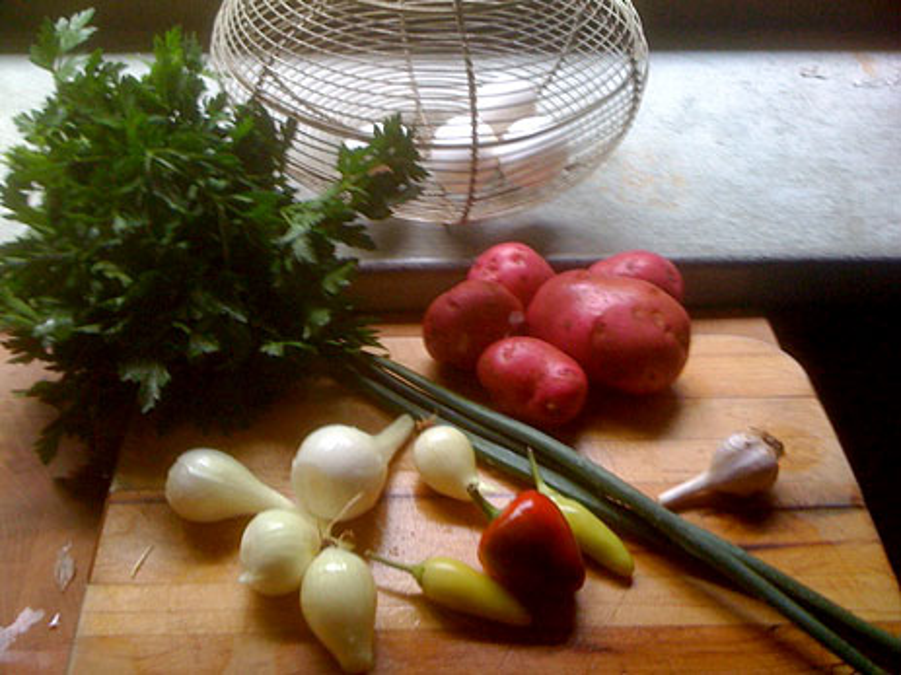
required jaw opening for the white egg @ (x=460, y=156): 4 centimetres
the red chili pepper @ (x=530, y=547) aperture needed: 5 centimetres
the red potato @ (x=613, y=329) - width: 7 centimetres
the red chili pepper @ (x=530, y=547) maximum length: 8 centimetres
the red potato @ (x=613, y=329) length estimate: 10 centimetres
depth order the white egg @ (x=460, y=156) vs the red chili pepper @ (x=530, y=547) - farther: the white egg
